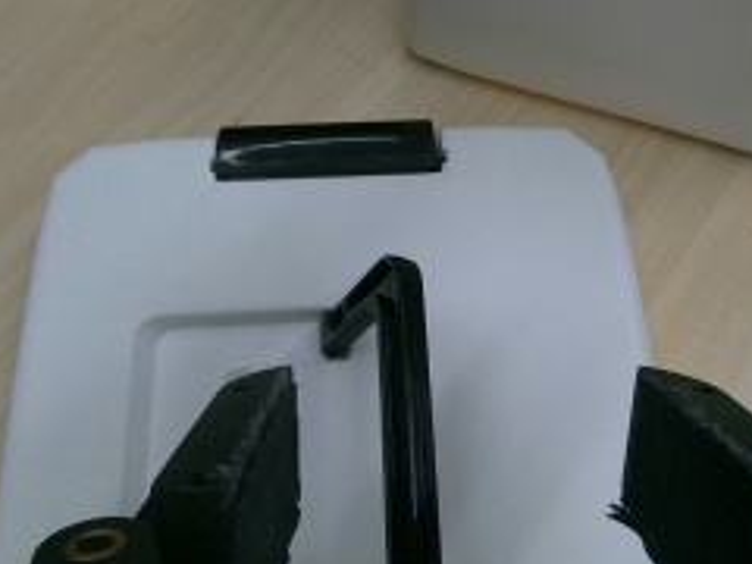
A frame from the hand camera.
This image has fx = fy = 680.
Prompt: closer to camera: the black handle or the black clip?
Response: The black handle

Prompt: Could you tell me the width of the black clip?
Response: 1.6 centimeters

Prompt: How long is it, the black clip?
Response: 6.8 centimeters

